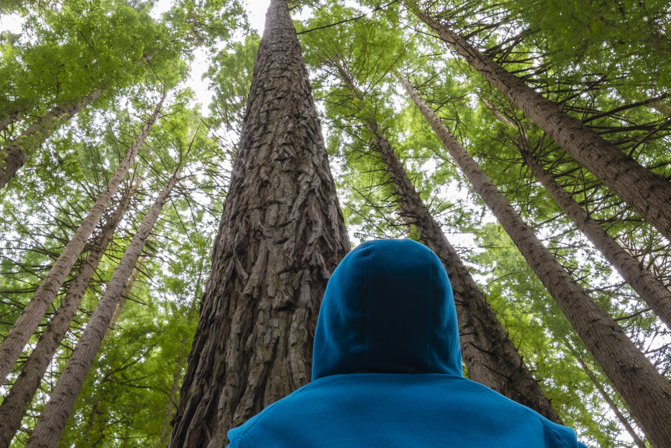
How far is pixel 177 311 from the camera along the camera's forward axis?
8532mm

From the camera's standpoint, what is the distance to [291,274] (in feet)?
5.49

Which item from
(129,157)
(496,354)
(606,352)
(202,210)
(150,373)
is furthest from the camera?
(202,210)

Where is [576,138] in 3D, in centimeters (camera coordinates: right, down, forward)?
(273, -99, 516)

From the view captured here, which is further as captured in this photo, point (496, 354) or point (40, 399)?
point (40, 399)

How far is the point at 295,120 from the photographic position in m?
2.93

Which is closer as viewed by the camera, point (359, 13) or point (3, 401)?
point (3, 401)

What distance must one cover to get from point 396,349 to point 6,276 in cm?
1079

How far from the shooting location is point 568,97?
19.0ft

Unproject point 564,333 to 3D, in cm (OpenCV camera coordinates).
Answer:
(538, 260, 1073)

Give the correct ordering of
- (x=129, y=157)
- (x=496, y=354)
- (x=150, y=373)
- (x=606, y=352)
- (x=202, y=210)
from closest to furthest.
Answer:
(x=496, y=354)
(x=606, y=352)
(x=150, y=373)
(x=129, y=157)
(x=202, y=210)

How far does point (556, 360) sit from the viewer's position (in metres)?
10.7

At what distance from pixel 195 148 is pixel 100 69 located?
5.00 m

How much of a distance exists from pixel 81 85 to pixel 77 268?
4063 millimetres

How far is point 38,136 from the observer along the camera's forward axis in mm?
6400

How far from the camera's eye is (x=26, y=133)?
7.91 meters

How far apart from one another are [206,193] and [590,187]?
8.81 meters

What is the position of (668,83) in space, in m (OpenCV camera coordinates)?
(3.09, -1.33, 4.30)

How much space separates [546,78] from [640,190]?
2.88m

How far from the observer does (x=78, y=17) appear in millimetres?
8286

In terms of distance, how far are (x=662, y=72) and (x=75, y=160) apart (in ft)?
28.3

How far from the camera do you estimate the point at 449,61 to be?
10591mm

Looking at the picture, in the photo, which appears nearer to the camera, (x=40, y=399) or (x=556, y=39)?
(x=556, y=39)
